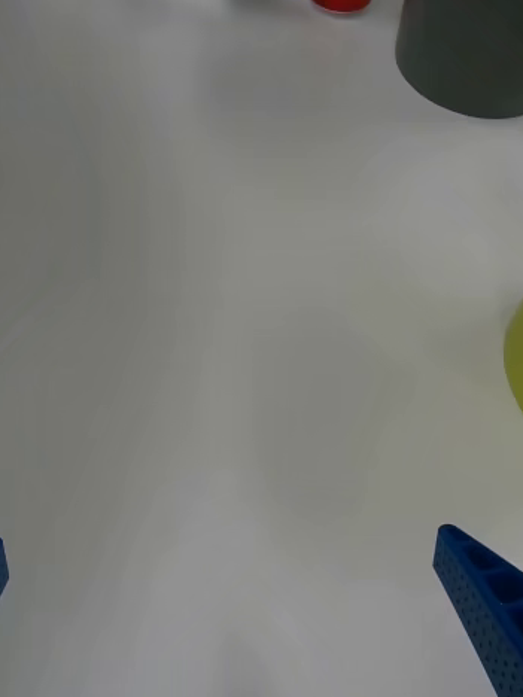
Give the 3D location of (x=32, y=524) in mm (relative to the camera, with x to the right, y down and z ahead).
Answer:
(-131, 101, 323)

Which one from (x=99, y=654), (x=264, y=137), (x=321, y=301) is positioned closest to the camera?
(x=99, y=654)

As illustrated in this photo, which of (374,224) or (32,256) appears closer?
(32,256)

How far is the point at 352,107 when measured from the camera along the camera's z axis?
0.54 m

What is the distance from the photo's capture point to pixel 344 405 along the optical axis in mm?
392

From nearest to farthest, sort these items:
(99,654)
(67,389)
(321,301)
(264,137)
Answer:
(99,654) < (67,389) < (321,301) < (264,137)

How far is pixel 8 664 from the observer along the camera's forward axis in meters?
0.29

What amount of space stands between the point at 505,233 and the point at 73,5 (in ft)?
1.48

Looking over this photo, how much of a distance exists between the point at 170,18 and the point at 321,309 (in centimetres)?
34.8

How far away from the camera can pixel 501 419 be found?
16.04 inches

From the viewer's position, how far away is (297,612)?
1.063 ft

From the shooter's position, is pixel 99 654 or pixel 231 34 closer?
pixel 99 654

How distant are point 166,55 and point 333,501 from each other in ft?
1.40

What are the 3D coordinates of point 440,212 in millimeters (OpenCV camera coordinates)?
(145, -111, 493)

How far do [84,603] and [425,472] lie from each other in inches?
8.72

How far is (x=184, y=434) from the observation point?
36.4 cm

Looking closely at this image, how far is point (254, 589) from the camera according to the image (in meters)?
0.33

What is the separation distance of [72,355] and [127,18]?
36.9 centimetres

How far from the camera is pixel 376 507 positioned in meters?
0.36

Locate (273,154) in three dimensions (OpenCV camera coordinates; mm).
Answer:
(10, -162, 499)

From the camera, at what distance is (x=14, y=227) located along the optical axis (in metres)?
0.42

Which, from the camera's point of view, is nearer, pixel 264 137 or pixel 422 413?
pixel 422 413

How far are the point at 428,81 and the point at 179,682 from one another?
0.53 meters
